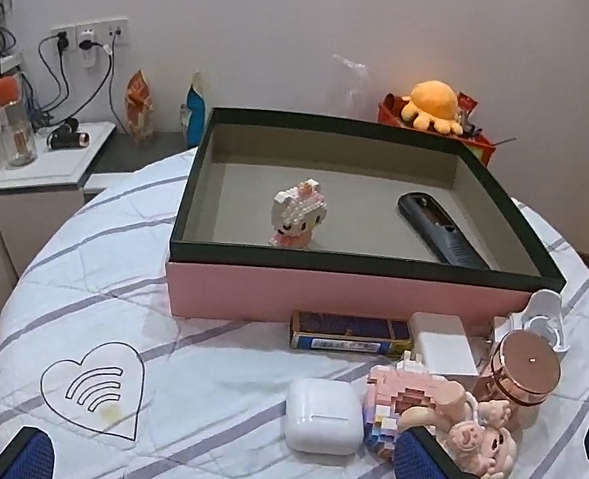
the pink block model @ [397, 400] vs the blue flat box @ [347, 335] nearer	pink block model
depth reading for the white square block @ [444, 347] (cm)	24.4
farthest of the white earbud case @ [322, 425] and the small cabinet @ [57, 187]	small cabinet
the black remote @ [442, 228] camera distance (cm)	35.2
